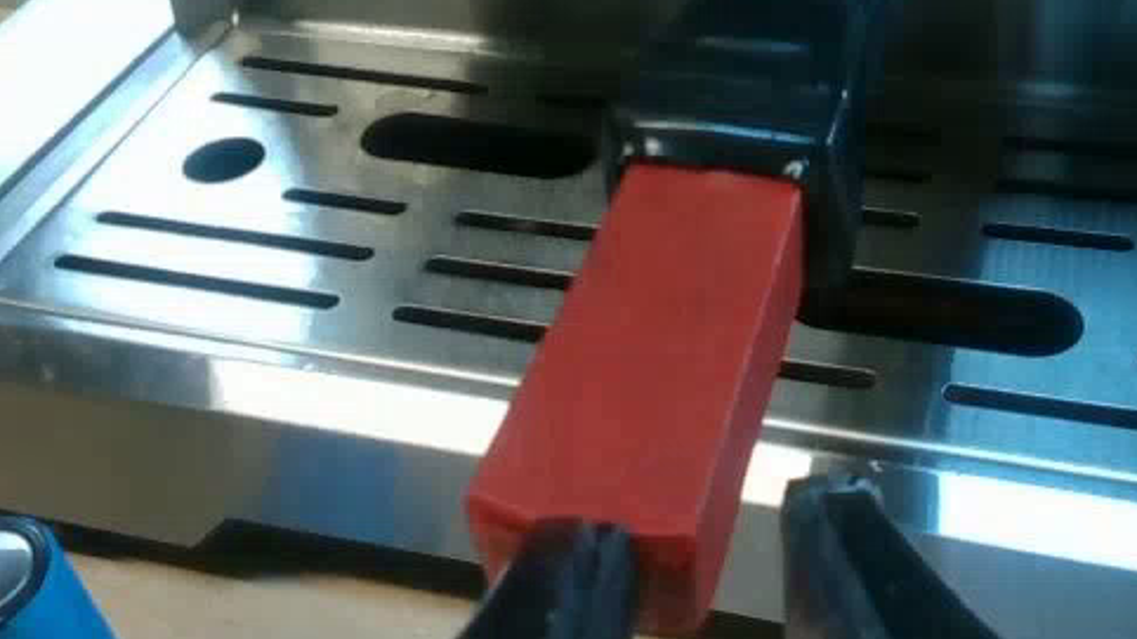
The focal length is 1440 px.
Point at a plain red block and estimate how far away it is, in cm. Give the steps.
Pixel: (635, 420)
Edges: (538, 352), (760, 418)
Span in the image = sqrt((760 - 538)^2 + (418 - 352)^2) = 232 px
Physical span ≈ 2.1 cm
Depth = focal length * physical span / span in the image = 1440 * 2.1 / 232 = 13.0 cm
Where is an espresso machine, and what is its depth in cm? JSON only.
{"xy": [241, 272], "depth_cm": 29.7}
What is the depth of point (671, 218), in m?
0.142
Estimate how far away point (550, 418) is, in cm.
12.4
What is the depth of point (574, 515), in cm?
11.6
